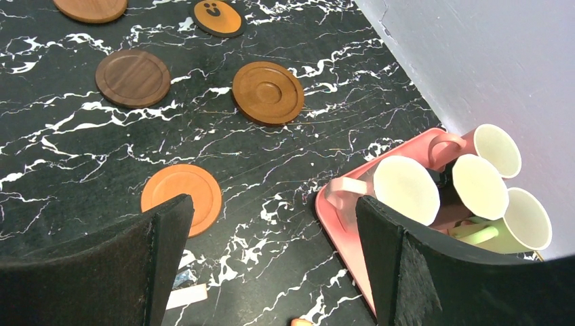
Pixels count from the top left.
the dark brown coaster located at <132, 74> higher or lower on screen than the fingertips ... higher
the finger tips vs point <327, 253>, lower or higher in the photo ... higher
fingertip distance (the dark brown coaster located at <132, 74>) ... 33.6 centimetres
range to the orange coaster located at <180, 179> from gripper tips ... 23.6 centimetres
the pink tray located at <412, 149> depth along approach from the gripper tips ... 24.9 centimetres
